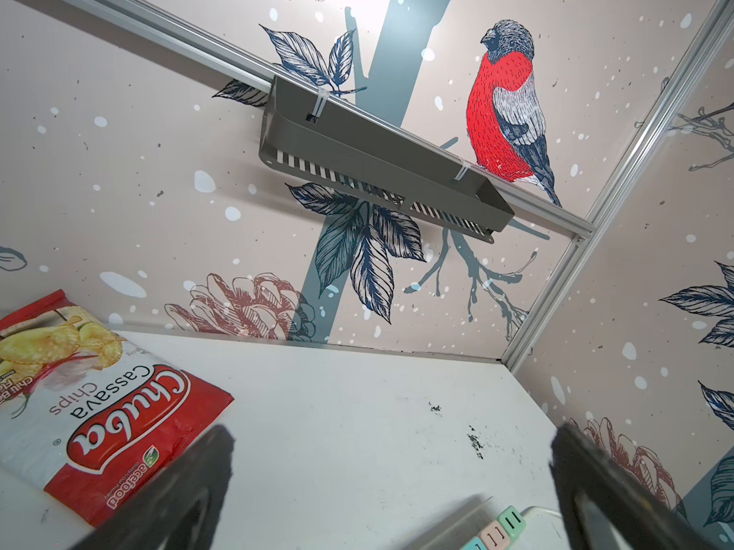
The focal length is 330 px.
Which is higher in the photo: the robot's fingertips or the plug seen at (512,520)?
The robot's fingertips.

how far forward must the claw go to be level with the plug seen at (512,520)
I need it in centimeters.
16.2 centimeters.

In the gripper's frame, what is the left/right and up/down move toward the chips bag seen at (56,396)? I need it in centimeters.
35.3 centimeters left, then 19.5 centimeters down.

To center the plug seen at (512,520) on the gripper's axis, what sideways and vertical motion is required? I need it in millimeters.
158 millimeters right, then 378 millimeters down.

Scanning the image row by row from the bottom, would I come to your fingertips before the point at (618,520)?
No.

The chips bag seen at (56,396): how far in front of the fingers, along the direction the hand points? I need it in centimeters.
18.8 centimeters.

